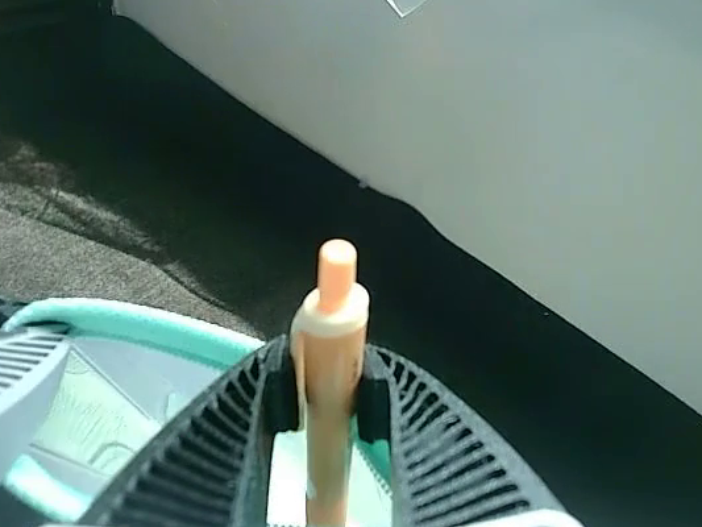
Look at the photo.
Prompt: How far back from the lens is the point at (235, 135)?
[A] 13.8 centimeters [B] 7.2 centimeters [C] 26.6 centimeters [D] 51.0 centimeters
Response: [D] 51.0 centimeters

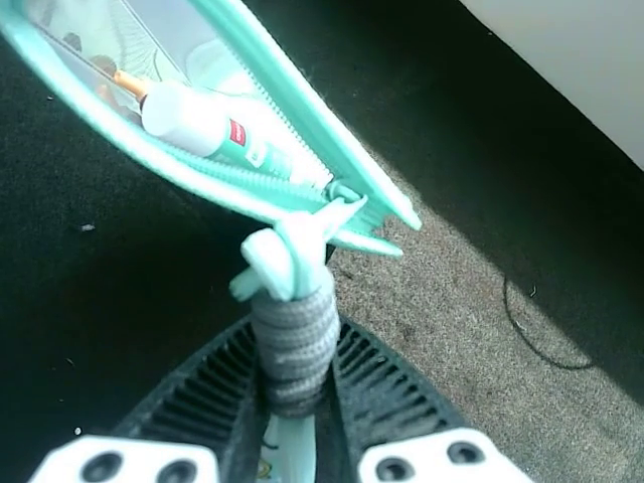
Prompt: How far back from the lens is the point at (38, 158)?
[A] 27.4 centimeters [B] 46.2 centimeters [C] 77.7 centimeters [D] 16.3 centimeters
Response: [A] 27.4 centimeters

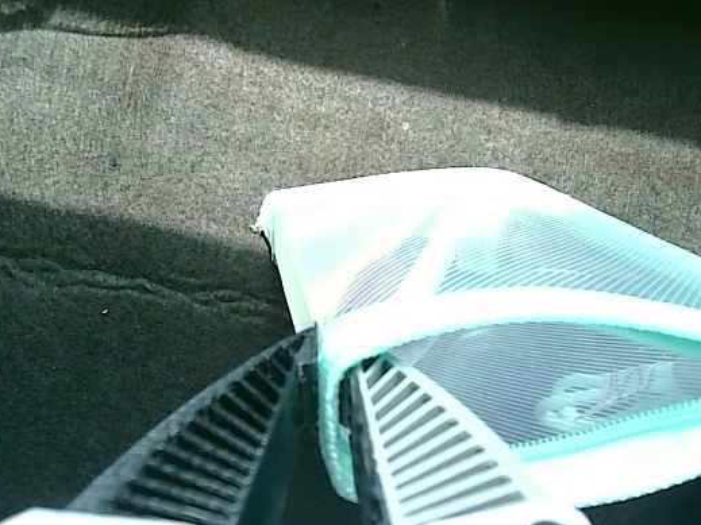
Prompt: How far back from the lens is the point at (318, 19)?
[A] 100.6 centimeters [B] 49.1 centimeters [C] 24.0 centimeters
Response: [C] 24.0 centimeters

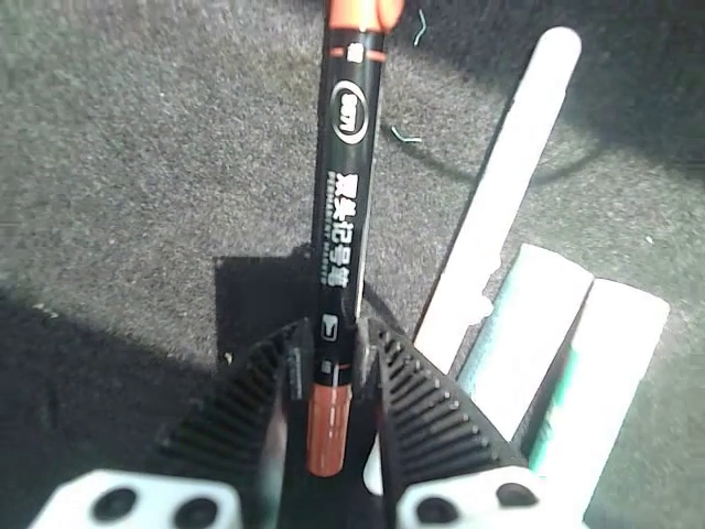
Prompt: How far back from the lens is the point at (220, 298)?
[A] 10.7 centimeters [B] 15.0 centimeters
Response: [B] 15.0 centimeters

